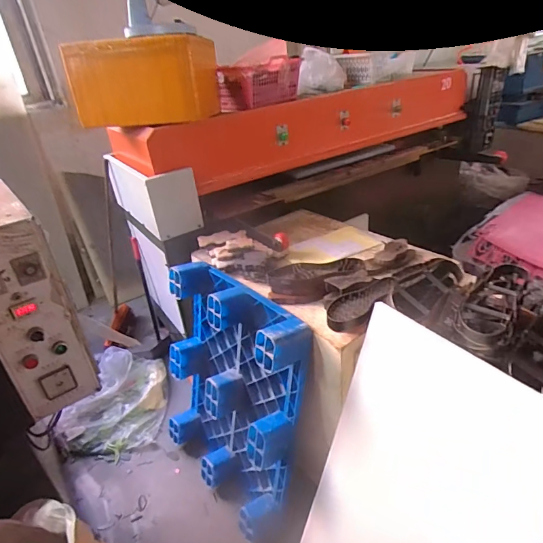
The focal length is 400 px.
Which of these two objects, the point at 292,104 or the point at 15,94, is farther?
the point at 15,94

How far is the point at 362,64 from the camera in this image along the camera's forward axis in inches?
82.68

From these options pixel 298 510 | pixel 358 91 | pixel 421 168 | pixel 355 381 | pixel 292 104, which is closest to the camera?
pixel 355 381

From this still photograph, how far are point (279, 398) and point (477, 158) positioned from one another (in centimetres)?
209.3

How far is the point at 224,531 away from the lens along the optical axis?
1.386m

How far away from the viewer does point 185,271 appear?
1.438 m

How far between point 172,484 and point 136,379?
593 millimetres

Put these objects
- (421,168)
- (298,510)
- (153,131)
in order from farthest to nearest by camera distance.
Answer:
(421,168) > (153,131) > (298,510)

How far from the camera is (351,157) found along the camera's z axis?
2.126 m

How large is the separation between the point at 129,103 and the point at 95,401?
4.328 ft

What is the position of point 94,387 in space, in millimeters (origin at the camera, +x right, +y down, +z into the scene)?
(-436, 286, 971)

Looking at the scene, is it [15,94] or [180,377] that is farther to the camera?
[15,94]

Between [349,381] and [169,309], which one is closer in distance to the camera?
[349,381]

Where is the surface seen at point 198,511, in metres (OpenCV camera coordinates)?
(-0.268, 0.881, 1.452)

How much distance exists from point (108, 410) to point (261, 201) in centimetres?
120.7

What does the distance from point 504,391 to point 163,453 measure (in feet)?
4.580

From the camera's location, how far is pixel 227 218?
5.767 ft

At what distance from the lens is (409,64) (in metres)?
2.104

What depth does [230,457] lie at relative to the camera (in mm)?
1500

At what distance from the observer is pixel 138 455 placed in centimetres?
169.8

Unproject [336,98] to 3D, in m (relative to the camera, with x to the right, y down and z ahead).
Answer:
(0.311, -0.828, 1.897)

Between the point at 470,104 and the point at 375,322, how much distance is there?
204.6 centimetres

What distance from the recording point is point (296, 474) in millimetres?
1341
